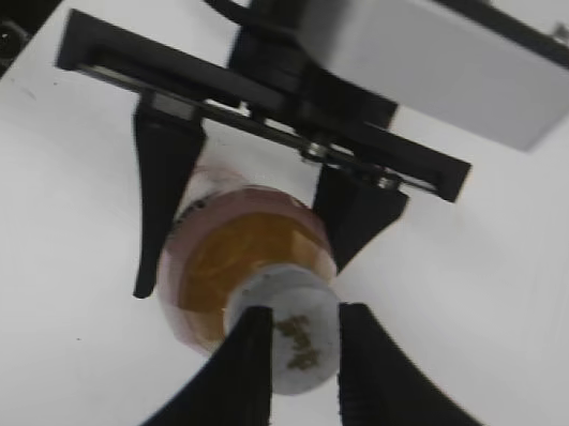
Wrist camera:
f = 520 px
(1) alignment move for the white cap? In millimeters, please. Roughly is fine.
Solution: left: 1mm, then up: 10mm
